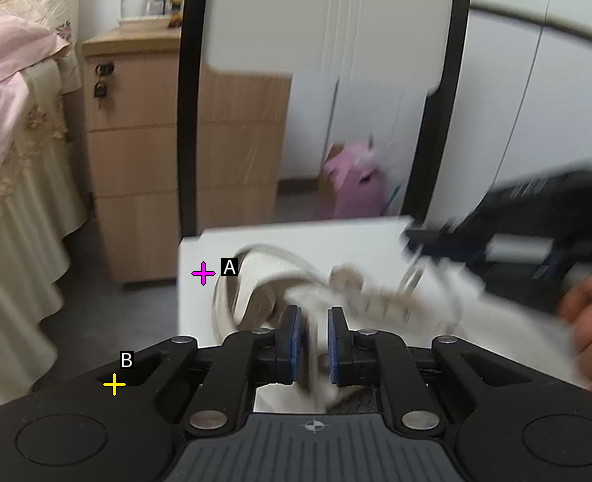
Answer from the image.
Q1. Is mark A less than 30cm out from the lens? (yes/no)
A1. no

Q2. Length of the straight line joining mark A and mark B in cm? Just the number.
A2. 29.1

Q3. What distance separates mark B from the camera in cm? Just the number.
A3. 7.5

